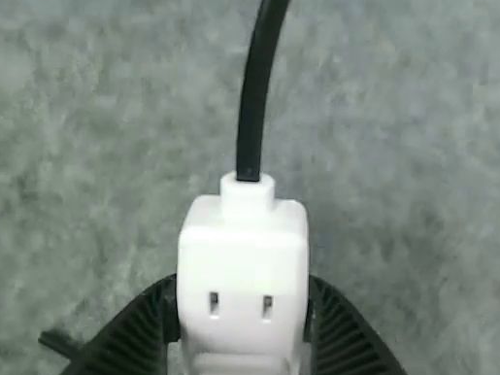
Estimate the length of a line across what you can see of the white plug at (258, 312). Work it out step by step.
Actual size ≈ 3.3 cm
Edge pixels: (178, 309), (305, 314)
Size in the image = √((305 − 178)² + (314 − 309)²) = 127 px
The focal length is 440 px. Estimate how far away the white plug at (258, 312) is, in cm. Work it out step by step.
Distance from the camera = focal length × actual size ÷ size in the image = 440 × 3.3 ÷ 127 = 11.4 cm
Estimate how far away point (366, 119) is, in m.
0.16
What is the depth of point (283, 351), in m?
0.11
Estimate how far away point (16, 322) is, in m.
0.13
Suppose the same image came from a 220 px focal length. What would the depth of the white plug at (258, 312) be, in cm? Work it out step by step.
Distance from the camera = focal length × actual size ÷ size in the image = 220 × 3.3 ÷ 127 = 5.7 cm
